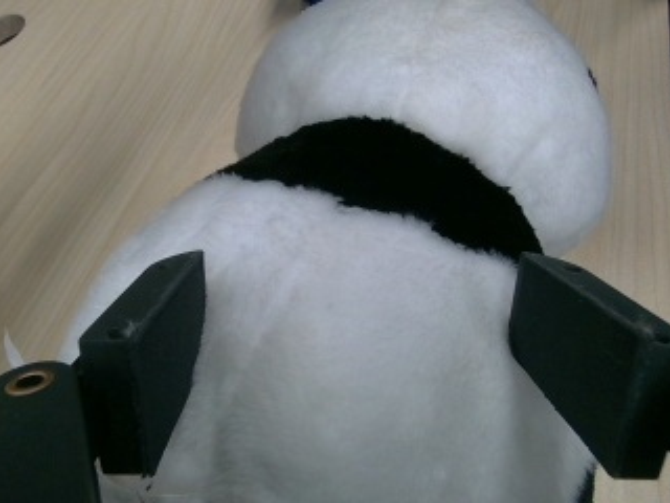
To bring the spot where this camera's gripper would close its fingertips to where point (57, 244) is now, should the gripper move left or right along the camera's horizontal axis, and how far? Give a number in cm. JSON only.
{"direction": "left", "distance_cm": 17.0}

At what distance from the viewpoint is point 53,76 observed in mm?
346

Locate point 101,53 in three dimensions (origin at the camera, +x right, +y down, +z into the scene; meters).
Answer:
(-0.185, -0.157, 0.351)

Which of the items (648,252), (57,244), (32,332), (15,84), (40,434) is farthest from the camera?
(15,84)

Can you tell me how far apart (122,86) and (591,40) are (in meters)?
0.32

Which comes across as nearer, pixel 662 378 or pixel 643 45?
pixel 662 378

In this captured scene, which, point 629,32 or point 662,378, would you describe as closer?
point 662,378

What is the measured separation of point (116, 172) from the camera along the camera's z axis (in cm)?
28.5

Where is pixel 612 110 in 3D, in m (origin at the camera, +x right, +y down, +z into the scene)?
(0.154, -0.078, 0.255)

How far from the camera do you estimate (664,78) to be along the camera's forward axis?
0.857ft

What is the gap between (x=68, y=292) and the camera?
0.806 feet

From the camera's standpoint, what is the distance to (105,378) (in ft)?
0.20

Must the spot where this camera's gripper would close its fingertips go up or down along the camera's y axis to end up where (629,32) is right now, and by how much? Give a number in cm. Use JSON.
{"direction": "up", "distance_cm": 14.2}

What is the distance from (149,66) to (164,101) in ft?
0.15

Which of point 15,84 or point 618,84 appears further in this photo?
point 15,84

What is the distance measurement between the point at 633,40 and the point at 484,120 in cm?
21.6

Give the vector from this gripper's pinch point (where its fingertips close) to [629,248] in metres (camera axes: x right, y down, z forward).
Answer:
(0.131, -0.009, 0.100)

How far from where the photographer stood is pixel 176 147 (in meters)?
0.29

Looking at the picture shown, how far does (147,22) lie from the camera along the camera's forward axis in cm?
36.3

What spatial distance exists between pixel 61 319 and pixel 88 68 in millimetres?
212

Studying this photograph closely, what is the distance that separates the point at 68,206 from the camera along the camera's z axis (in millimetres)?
277

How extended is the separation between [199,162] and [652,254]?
0.24 metres

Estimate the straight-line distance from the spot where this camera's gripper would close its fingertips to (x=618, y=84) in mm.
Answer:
239

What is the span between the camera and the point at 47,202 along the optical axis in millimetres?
281

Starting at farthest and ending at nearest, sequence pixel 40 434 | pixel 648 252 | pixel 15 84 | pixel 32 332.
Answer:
pixel 15 84 > pixel 32 332 > pixel 648 252 > pixel 40 434

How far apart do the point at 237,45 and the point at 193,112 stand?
0.07 meters

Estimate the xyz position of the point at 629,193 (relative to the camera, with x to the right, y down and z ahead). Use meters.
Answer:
(0.146, -0.029, 0.228)
